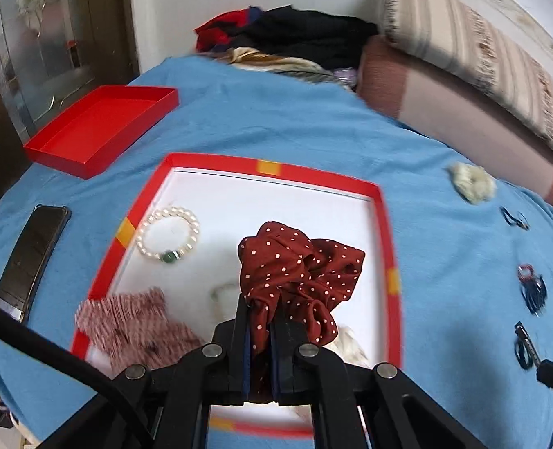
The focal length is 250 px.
Given the spot at pixel (106,300) and the spot at pixel (470,281), return the one farther from the camera. Use a full sentence.

Depth comparison of the spot at pixel (106,300) and the spot at pixel (470,281): the farther is the spot at pixel (470,281).

how far apart the spot at pixel (106,300) and the spot at pixel (304,381)
Use a full sentence.

From the spot at pixel (106,300) to the spot at pixel (304,381) it is 17 cm.

Report the point-to-point distance between the spot at pixel (345,44) and the spot at pixel (157,189). Use a full sentence.

The spot at pixel (157,189) lies at a distance from the spot at pixel (345,44) of about 61 cm.

From where this photo was taken, how far away is the spot at pixel (304,381)? Use a full sentence.

From the lens, the spot at pixel (304,381) is about 7 cm away.

